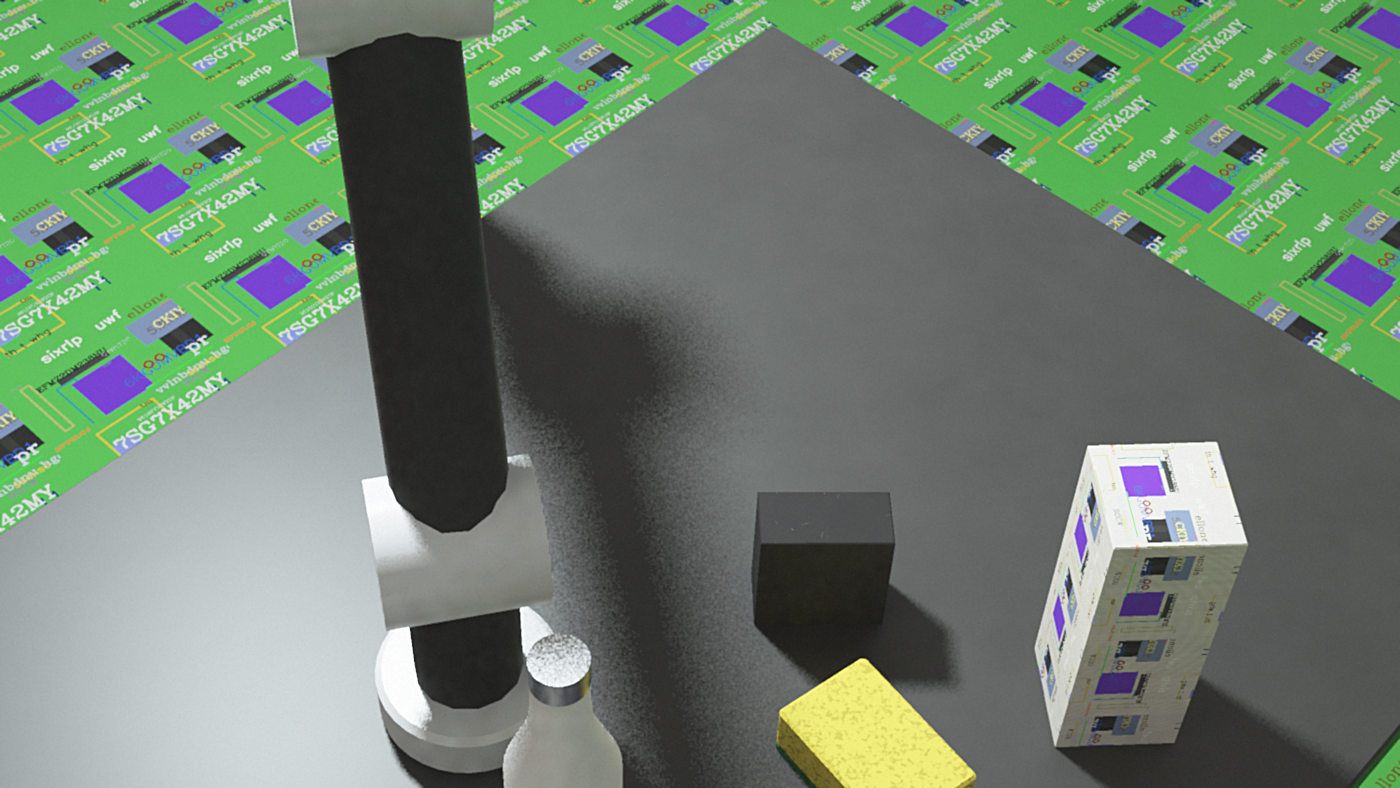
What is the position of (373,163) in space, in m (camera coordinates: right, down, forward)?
(-0.154, -0.109, 0.963)

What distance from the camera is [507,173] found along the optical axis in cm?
290.5

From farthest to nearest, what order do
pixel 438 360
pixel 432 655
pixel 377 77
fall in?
1. pixel 432 655
2. pixel 438 360
3. pixel 377 77

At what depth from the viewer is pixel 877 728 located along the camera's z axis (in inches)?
45.84

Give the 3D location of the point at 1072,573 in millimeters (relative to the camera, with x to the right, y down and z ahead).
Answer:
(210, 101, 1151)

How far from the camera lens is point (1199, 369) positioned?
1.413m

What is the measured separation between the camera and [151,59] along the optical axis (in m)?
3.049

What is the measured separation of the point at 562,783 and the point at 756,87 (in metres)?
0.749

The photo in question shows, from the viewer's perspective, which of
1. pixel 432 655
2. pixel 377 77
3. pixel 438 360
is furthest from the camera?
pixel 432 655

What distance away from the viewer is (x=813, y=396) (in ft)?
4.545

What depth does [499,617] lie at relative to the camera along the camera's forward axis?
3.671 ft

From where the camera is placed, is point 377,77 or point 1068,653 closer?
point 377,77

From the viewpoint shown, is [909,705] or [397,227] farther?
[909,705]

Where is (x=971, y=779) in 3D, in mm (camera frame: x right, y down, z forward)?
(152, 216, 1145)

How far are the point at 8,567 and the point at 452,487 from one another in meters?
0.378

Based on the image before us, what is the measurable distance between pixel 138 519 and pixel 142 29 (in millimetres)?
1967

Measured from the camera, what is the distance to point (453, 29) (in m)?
0.936

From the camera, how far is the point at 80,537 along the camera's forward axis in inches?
50.67

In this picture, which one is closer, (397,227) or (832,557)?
(397,227)

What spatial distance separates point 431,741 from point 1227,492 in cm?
46.2

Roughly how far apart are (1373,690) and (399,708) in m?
0.584

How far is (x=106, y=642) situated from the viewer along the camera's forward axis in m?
1.235

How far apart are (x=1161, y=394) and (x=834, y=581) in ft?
1.020
